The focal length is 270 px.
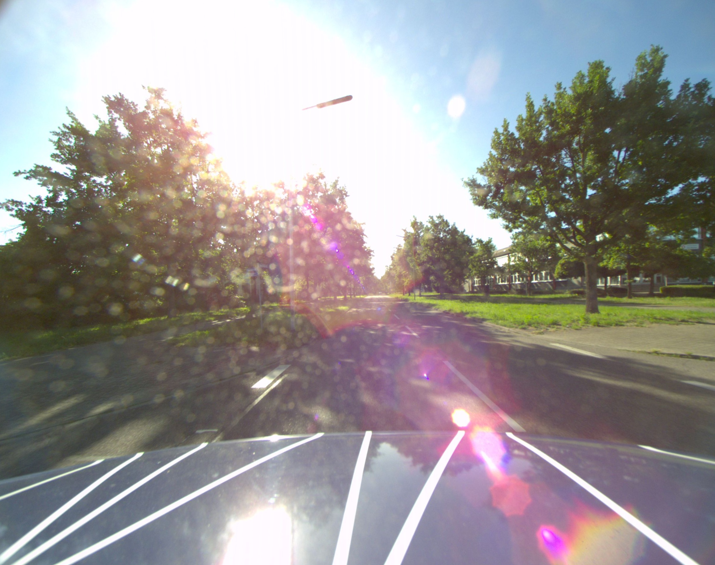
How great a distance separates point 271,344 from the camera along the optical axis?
28.9ft

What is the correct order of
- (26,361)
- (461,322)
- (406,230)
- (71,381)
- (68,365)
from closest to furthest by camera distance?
1. (71,381)
2. (68,365)
3. (26,361)
4. (461,322)
5. (406,230)

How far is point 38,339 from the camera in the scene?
1095 cm

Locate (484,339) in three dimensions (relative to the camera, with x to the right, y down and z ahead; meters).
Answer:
(4.25, 1.90, 8.79)

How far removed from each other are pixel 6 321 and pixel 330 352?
620 inches

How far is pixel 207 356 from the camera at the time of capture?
774 centimetres

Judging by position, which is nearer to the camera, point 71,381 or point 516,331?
point 71,381

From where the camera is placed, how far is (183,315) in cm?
2058

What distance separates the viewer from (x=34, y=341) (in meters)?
10.7

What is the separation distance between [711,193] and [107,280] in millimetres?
27062

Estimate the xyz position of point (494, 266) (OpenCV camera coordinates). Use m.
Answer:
(20.86, -2.39, 40.62)

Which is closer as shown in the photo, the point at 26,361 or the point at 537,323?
the point at 26,361

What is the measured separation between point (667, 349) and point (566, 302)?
17801 millimetres

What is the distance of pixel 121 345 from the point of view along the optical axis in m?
10.0

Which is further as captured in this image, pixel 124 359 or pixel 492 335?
pixel 492 335

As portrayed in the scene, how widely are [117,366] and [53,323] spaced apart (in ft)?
36.7

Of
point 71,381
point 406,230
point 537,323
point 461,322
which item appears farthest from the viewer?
point 406,230

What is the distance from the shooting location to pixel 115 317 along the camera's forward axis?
663 inches

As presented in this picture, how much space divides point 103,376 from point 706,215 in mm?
18047

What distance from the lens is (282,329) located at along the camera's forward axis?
1197 centimetres

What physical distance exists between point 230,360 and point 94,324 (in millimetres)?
14273

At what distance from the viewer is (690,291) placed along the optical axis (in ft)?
69.0

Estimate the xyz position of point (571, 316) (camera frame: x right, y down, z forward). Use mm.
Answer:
(10630, 1683, 13007)
